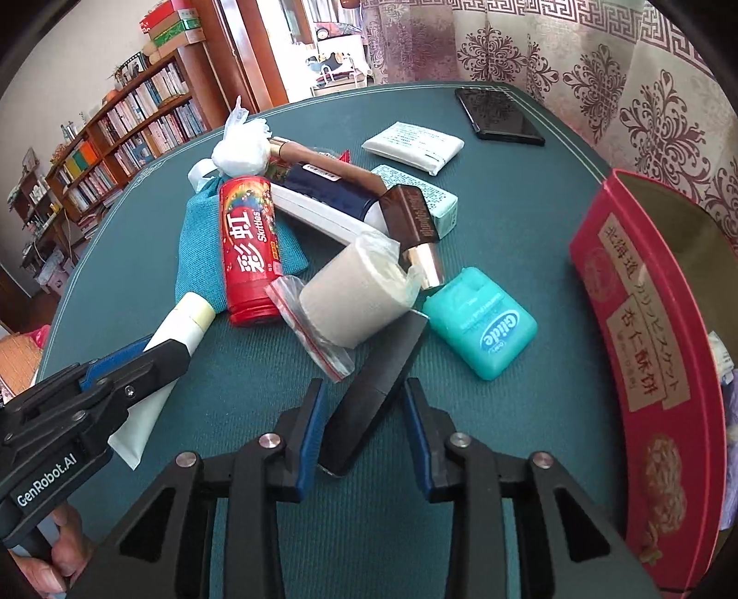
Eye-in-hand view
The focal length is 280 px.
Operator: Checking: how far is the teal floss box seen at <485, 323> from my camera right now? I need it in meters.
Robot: Around 0.121 meters
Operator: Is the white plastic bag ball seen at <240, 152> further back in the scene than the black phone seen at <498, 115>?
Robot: No
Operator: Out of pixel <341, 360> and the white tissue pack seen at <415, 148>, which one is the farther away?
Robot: The white tissue pack seen at <415, 148>
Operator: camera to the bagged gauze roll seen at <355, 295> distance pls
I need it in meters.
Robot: Around 0.113 meters
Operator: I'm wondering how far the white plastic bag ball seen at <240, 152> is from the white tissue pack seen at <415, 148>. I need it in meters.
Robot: Around 0.135 meters
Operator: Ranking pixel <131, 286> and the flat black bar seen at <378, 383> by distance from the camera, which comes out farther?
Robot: Pixel <131, 286>
